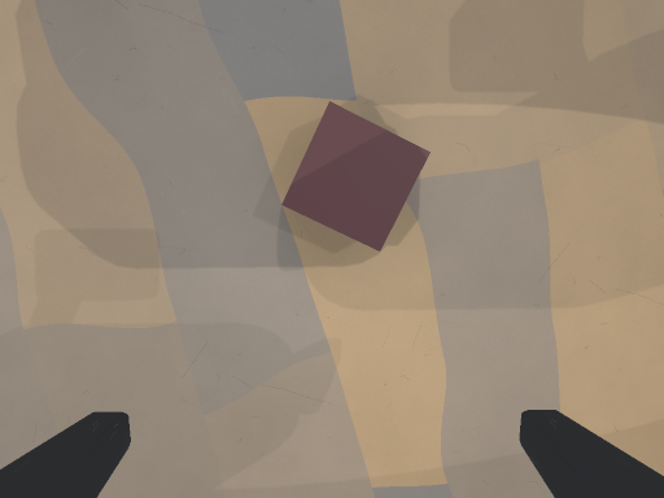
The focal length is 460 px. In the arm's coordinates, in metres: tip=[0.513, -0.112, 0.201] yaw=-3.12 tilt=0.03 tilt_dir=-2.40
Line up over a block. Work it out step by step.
Block: pixel (355, 177)
Where the gripper would land: (320, 295)
Error right in the picture ≈ 0.011 m
Error up in the picture ≈ 0.052 m
Picture right, in the arm's axes = (cos(yaw), sin(yaw)) = (cos(-3.12), sin(-3.12)) = (-1.000, -0.022)
Picture up, in the arm's axes = (-sin(yaw), cos(yaw)) = (0.022, -1.000)
Move = error right × picture right + error up × picture up = 0.011 × (-1.000, -0.022) + 0.052 × (0.022, -1.000) = (-0.010, -0.052) m
Goal = tip + move = (0.513, -0.112) + (-0.010, -0.052) = (0.503, -0.164) m
Distance to move = √((-0.010)² + (-0.052)²) = 0.053 m
Lined up before the move (within 0.02 m)? 0.053 ≥ 0.02, so no
